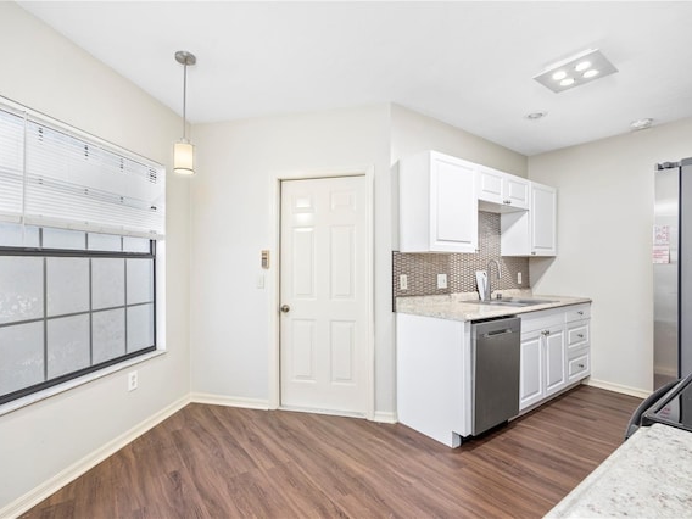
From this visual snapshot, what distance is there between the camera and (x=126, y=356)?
8.54 ft

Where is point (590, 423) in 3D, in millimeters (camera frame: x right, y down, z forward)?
(1925, 1291, 2718)

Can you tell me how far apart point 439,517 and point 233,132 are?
3186 millimetres

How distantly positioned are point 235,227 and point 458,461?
250cm

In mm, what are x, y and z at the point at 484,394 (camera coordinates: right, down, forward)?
(963, 937, 2402)

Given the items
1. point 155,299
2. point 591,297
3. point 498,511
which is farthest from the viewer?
point 591,297

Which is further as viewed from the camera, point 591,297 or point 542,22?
point 591,297

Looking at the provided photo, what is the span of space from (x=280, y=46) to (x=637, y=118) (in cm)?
316

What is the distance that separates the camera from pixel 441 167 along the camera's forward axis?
271 centimetres

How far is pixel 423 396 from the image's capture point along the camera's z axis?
2.57 meters

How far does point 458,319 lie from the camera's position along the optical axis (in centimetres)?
232

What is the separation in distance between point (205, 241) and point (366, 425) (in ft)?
6.94

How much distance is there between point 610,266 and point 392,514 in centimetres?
330

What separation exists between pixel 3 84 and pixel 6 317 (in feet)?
3.98

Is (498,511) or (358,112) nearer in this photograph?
(498,511)

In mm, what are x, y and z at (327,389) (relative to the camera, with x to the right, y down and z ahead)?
(-162, 1117, 2971)

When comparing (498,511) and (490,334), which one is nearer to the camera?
(498,511)

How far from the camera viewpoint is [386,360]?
280 centimetres

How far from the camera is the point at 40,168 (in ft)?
6.47

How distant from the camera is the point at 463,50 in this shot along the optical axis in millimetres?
2154

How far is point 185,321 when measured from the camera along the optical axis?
314 centimetres

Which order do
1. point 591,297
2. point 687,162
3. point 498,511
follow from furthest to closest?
point 591,297, point 687,162, point 498,511

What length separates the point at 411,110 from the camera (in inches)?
116
